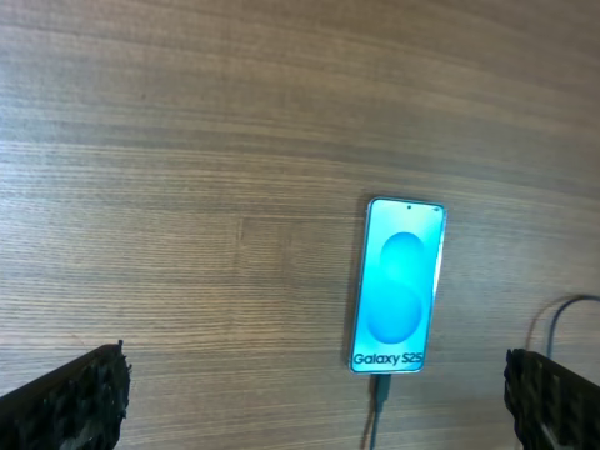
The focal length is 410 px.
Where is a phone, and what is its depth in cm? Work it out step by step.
Pixel: (405, 224)
Endpoints: (387, 371), (408, 200)
Apparent span = sqrt((408 - 387)^2 + (371 - 200)^2) = 172 px
Real span: about 14.5 cm
Depth = focal length * real span / apparent span = 410 * 14.5 / 172 = 34.6 cm
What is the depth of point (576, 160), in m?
0.393
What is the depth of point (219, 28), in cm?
28.1
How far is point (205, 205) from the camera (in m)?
0.291
